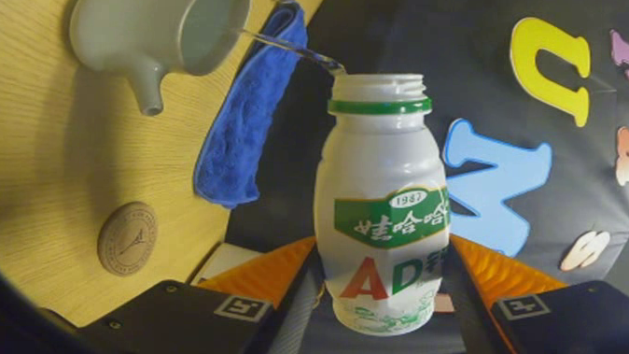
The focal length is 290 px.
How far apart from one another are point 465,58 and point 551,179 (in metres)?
0.38

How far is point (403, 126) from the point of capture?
0.314 ft

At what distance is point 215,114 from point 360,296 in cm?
25.8

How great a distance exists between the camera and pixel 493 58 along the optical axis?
17.14 inches

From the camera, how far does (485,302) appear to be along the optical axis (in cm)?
7.4

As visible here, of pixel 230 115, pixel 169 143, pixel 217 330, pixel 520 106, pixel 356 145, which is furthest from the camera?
pixel 520 106

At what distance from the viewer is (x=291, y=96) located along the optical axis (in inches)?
19.43

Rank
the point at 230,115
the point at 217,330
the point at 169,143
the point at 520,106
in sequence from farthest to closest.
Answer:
the point at 520,106 → the point at 230,115 → the point at 169,143 → the point at 217,330

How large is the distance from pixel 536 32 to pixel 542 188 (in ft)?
1.36

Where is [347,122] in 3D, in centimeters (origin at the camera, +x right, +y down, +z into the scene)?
(1.2, -2.2, 10.1)

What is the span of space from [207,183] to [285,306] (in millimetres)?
270

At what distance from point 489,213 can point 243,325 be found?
596mm

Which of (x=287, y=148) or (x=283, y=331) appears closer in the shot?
(x=283, y=331)

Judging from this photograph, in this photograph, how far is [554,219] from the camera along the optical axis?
50.3 cm

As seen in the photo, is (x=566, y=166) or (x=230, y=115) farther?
(x=566, y=166)

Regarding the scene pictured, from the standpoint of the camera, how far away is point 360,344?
0.58 metres

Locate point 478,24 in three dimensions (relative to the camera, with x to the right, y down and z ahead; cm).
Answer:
(32.4, -35.0, 42.0)

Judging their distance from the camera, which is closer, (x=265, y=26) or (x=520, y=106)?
(x=265, y=26)

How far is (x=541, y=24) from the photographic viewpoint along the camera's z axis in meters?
0.37

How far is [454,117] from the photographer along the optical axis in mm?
480

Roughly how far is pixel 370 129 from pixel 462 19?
1.783 ft

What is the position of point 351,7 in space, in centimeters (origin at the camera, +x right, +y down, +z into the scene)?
(5.8, -37.1, 45.5)

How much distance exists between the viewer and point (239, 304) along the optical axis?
8.0 centimetres
